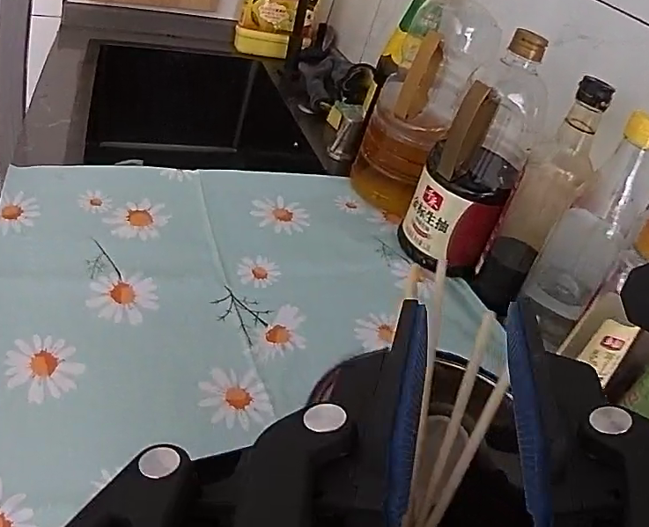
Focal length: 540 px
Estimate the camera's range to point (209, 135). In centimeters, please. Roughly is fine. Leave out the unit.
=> 102
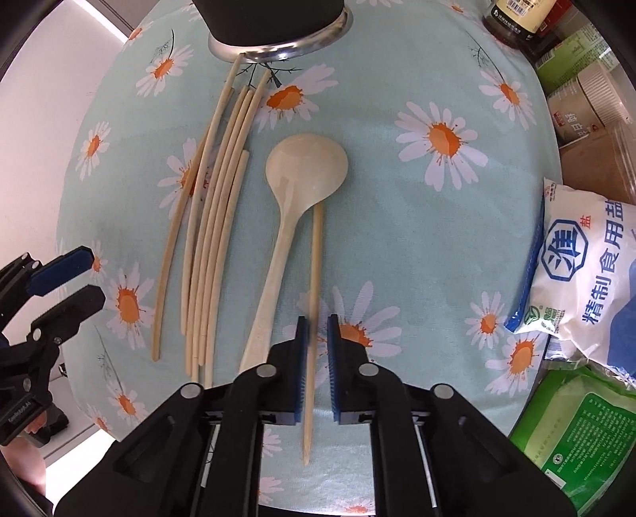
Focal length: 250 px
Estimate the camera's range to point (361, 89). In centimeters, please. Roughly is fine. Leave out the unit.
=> 12
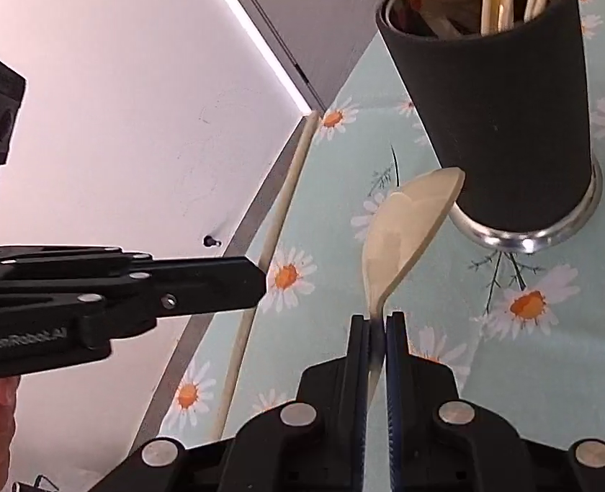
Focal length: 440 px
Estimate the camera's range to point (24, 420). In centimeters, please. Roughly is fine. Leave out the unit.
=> 116
